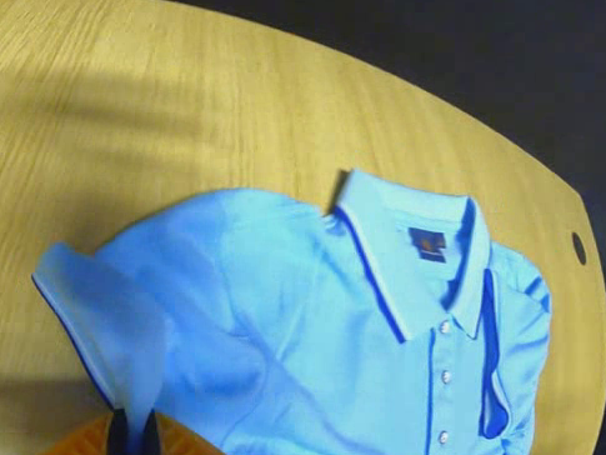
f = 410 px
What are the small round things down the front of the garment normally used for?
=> fastening it closed
Please compare the surface at <174, 83> and the surface at <245, 290> and say which is nearer to the camera. Tell me briefly.
=> The surface at <245, 290> is closer.
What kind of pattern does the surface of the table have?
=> wood grain
Does the shirt at <322, 356> lie farther from the camera than the surface at <224, 125>? Return a boolean.
=> false
From the viewpoint of this shot, is the surface at <203, 410> under 7cm away? Return a boolean.
=> false
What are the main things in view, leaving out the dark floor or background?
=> a blue polo shirt, a wooden table and part of an orange gripper
Find the depth of the surface at <93, 63>. Tell me briefly.
=> That's 24.0cm.
